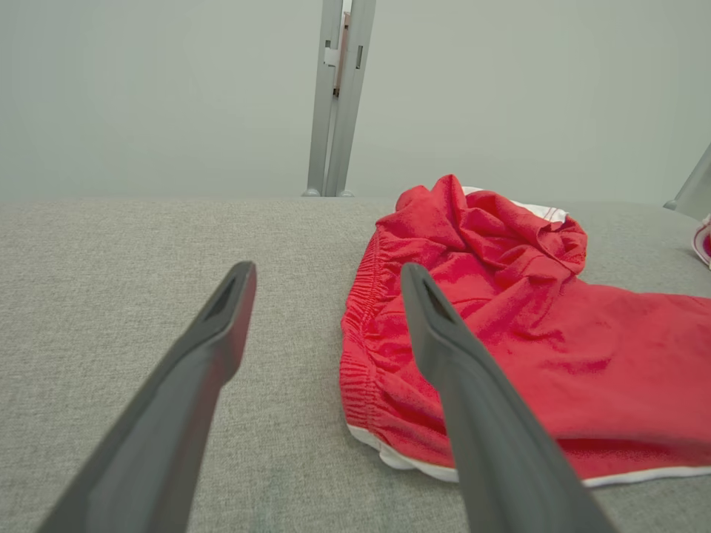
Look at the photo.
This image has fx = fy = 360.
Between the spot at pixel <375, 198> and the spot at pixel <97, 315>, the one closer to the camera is the spot at pixel <97, 315>.
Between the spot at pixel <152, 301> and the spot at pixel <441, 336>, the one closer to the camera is the spot at pixel <441, 336>.
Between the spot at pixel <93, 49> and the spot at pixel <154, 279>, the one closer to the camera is the spot at pixel <154, 279>.
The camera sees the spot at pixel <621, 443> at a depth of nineteen centimetres.
